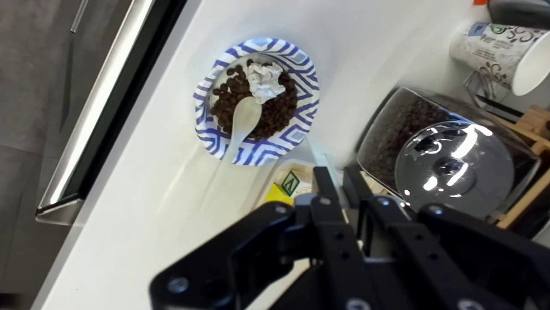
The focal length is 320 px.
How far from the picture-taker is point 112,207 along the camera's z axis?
1.223 feet

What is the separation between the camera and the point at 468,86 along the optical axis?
565 millimetres

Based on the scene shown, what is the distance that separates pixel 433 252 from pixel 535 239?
0.546 m

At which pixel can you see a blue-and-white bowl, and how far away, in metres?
(307, 93), 0.377 metres

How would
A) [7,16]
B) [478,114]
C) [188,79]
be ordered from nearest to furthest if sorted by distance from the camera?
[188,79] < [478,114] < [7,16]

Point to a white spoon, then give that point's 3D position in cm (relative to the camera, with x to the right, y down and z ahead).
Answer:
(246,115), at (-3.5, -4.7, 36.8)

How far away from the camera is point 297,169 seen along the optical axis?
459 millimetres

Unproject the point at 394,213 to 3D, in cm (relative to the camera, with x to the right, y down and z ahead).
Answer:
(4.4, 2.2, 11.8)

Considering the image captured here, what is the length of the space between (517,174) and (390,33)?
0.238 m

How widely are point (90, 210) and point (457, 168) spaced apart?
44.0 cm

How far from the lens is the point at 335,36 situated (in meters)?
0.388

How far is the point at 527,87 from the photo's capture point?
0.439 meters

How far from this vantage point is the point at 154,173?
1.225 ft

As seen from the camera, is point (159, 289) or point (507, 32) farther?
point (507, 32)

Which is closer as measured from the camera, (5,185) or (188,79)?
(188,79)

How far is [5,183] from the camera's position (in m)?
1.128

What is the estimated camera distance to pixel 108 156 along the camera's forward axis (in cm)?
37.0

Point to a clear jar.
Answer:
[447, 155]

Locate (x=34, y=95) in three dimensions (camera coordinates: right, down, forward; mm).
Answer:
(-795, -198, 1034)

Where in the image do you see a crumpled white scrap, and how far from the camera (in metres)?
(266, 82), 0.349 metres

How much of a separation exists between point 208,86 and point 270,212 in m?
0.219
